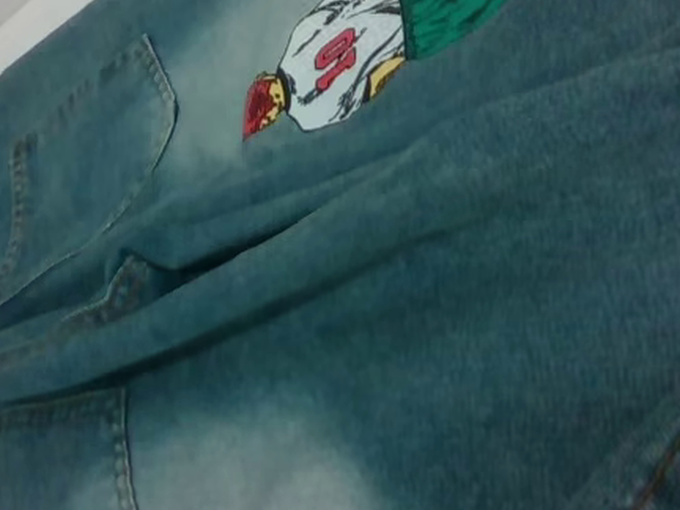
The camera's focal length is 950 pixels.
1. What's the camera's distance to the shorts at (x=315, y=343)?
306mm
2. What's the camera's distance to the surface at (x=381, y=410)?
278mm
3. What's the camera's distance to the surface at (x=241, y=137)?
374mm
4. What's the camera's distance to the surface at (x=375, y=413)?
280mm
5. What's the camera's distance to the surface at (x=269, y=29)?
385mm
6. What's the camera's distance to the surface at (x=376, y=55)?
334mm
